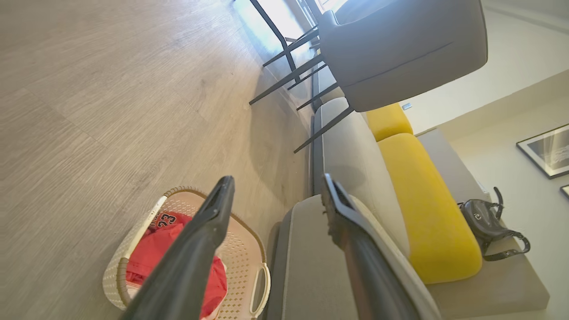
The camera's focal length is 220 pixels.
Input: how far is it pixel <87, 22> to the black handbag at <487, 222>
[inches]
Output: Approximately 85.9 inches
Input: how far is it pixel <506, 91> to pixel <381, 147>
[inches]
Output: Approximately 59.8 inches
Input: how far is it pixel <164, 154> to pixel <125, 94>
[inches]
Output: Approximately 7.5 inches
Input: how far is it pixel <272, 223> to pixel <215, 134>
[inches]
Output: Approximately 16.0 inches
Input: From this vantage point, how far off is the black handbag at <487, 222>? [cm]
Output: Approximately 134.9 centimetres
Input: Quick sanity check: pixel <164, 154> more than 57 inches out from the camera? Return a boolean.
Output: False
